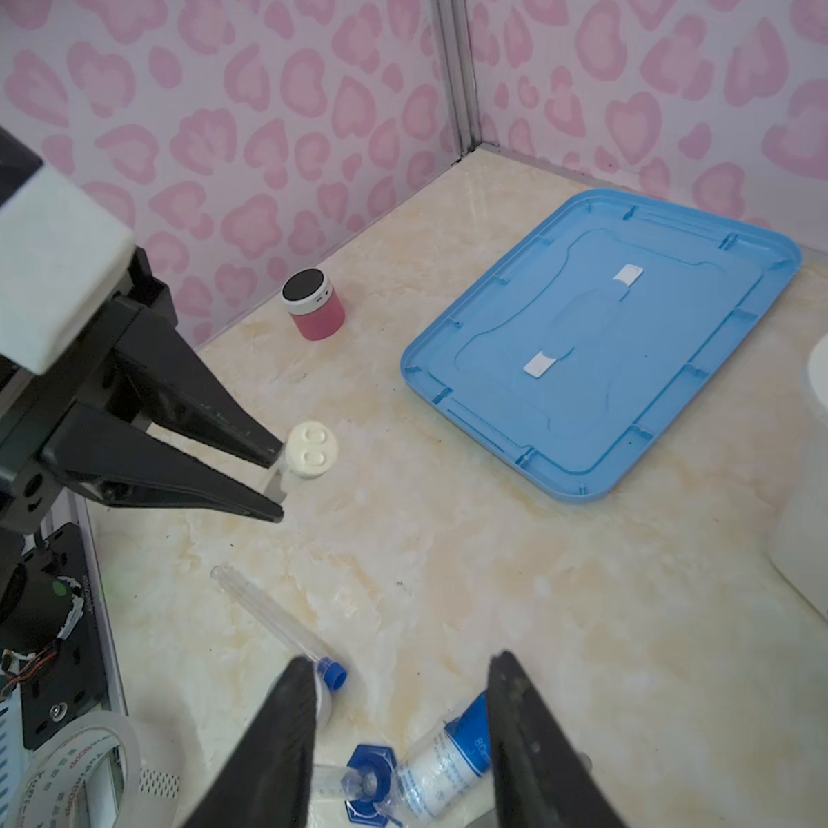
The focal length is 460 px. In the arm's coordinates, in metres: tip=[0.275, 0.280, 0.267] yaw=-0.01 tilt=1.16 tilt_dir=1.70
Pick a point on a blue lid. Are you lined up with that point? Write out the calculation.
Blue lid: at (577, 346)
Going straight down, the gripper lands at: (513, 765)
Error right in the picture ≈ 0.110 m
Error up in the picture ≈ 0.304 m
Picture right, in the arm's axes = (cos(yaw), sin(yaw)) = (cos(-0.01), sin(-0.01)) = (1.000, -0.010)
Picture up, in the arm's axes = (-sin(yaw), cos(yaw)) = (0.010, 1.000)
Move = error right * picture right + error up * picture up = 0.110 * (1.000, -0.010) + 0.304 * (0.010, 1.000) = (0.113, 0.303) m
Goal = tip + move = (0.275, 0.280) + (0.113, 0.303) = (0.388, 0.583) m
Distance to move = sqrt(0.113^2 + 0.303^2) = 0.323 m
Lined up (within 0.02 m)? 0.323 >= 0.02, so no
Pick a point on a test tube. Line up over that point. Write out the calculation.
Test tube: at (292, 633)
Going straight down, the gripper lands at: (513, 765)
Error right in the picture ≈ -0.163 m
Error up in the picture ≈ 0.084 m
Picture right, in the arm's axes = (cos(yaw), sin(yaw)) = (cos(-0.01), sin(-0.01)) = (1.000, -0.010)
Picture up, in the arm's axes = (-sin(yaw), cos(yaw)) = (0.010, 1.000)
Move = error right * picture right + error up * picture up = -0.163 * (1.000, -0.010) + 0.084 * (0.010, 1.000) = (-0.162, 0.086) m
Goal = tip + move = (0.275, 0.280) + (-0.162, 0.086) = (0.113, 0.366) m
Distance to move = sqrt((-0.162)^2 + 0.086^2) = 0.183 m
Lined up already (within 0.02 m)? 0.183 >= 0.02, so no
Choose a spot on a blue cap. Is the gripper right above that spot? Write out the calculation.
Blue cap: at (334, 674)
Going straight down, the gripper lands at: (513, 765)
Error right in the picture ≈ -0.119 m
Error up in the picture ≈ 0.052 m
Picture right, in the arm's axes = (cos(yaw), sin(yaw)) = (cos(-0.01), sin(-0.01)) = (1.000, -0.010)
Picture up, in the arm's axes = (-sin(yaw), cos(yaw)) = (0.010, 1.000)
Move = error right * picture right + error up * picture up = -0.119 * (1.000, -0.010) + 0.052 * (0.010, 1.000) = (-0.118, 0.053) m
Goal = tip + move = (0.275, 0.280) + (-0.118, 0.053) = (0.157, 0.333) m
Distance to move = sqrt((-0.118)^2 + 0.053^2) = 0.129 m
Lined up (within 0.02 m)? 0.129 >= 0.02, so no
